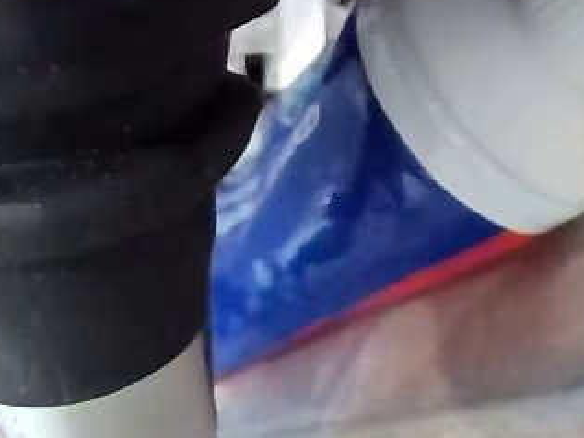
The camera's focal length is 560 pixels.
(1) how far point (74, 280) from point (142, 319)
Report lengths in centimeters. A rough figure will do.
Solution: Around 1 cm, point to point.
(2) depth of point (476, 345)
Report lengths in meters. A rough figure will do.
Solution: I'd estimate 0.12 m.
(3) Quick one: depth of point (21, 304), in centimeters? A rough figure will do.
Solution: It's 7 cm away.
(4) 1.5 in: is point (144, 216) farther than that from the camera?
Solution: yep
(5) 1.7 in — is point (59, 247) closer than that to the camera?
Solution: nope
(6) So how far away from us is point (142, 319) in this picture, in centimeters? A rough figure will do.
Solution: Depth: 7 cm.
